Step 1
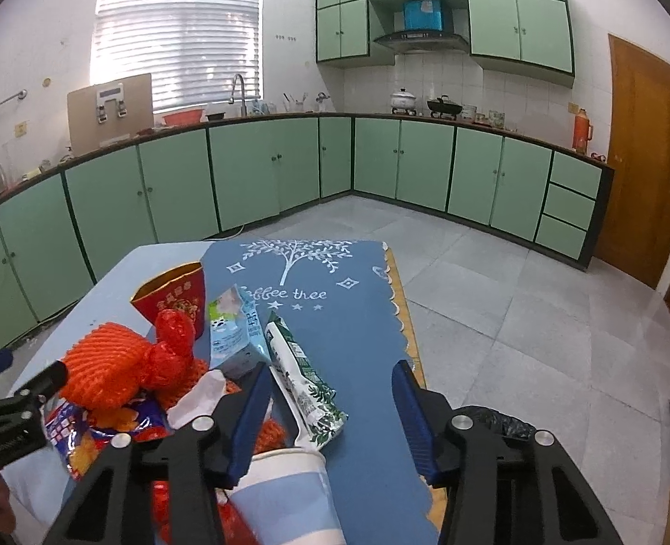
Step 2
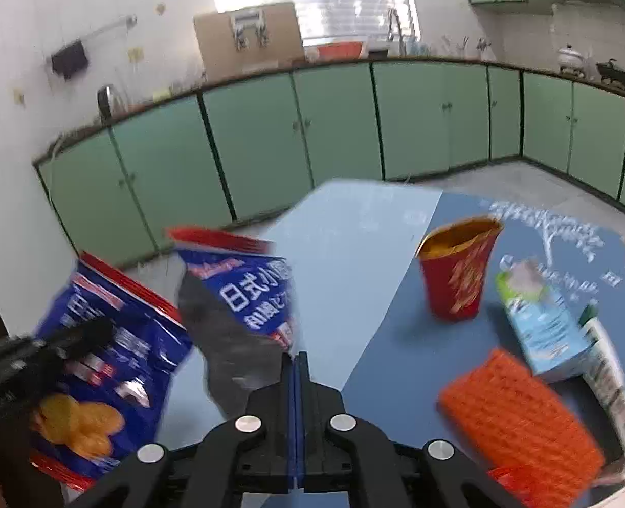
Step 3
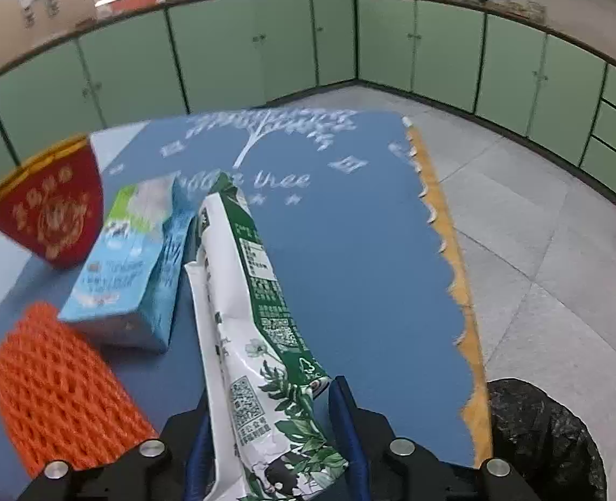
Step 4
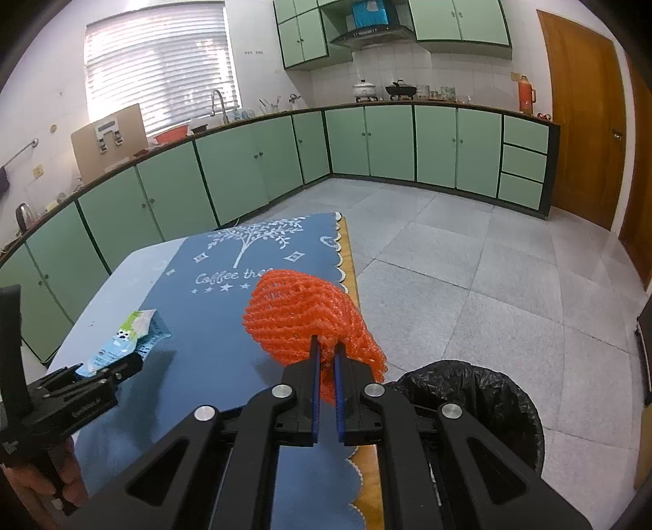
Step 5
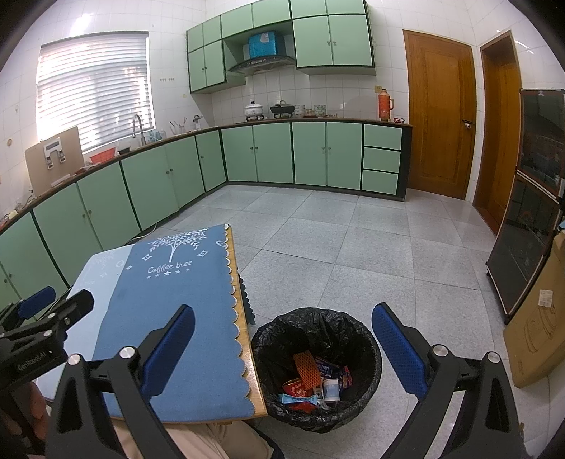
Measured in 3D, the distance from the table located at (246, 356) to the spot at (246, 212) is 1.755 metres.
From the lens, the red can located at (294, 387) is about 0.573 metres away.
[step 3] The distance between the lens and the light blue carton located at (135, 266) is 0.154 metres.
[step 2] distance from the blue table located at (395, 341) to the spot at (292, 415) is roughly 0.193 metres
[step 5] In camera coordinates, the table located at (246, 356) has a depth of 0.310 metres.
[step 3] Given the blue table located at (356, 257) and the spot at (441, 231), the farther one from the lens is the spot at (441, 231).
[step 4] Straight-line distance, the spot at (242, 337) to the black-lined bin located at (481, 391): 0.408 metres.
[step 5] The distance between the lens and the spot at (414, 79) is 1.722 metres.
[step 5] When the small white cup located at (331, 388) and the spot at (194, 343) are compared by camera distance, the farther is the small white cup located at (331, 388).
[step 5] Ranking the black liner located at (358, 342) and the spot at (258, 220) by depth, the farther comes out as the spot at (258, 220).
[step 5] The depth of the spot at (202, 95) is 2.677 metres.
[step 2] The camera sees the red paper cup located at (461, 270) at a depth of 0.232 metres.
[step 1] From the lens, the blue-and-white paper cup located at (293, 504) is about 0.131 metres away.
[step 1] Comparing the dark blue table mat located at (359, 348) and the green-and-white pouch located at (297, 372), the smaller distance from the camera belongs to the green-and-white pouch.
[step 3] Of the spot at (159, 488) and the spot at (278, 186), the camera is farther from the spot at (278, 186).
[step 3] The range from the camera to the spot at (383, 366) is 0.145 metres.
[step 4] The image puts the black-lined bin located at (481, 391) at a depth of 0.353 metres.
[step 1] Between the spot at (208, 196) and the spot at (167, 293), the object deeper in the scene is the spot at (208, 196).
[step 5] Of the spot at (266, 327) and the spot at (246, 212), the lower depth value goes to the spot at (266, 327).
